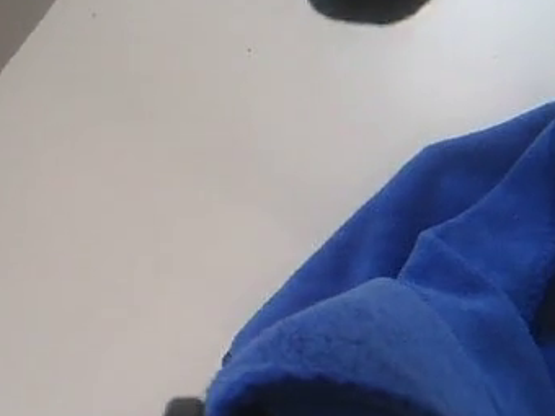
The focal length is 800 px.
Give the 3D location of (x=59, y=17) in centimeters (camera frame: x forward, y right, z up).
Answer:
(58.6, -16.0, 14.0)

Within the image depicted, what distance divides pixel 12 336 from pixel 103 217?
0.088 meters

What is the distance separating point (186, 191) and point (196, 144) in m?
0.032

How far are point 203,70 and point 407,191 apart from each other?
0.593 feet

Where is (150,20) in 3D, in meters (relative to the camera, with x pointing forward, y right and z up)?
(0.544, -0.086, 0.127)

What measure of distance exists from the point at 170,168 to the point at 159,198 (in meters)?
0.020

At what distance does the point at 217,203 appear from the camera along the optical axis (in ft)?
1.472

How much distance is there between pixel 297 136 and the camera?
450 millimetres

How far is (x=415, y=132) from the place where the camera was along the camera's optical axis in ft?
1.387

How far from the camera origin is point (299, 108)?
45.9 centimetres

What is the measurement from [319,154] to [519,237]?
128 mm

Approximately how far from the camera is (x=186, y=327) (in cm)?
41.7

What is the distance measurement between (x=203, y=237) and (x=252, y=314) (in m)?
0.058

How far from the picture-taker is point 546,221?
35.1 centimetres

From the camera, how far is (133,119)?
0.506 metres

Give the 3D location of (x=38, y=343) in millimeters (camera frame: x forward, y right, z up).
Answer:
(448, -137, -78)

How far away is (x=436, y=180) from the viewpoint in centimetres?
38.4

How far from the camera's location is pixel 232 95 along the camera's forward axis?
1.587ft
